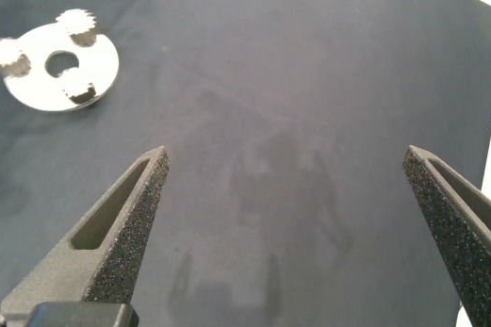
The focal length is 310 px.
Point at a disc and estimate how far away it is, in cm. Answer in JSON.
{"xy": [99, 61], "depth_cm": 31.1}
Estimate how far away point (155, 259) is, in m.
0.24
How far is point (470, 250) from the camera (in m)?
0.08
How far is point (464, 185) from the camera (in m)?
0.10
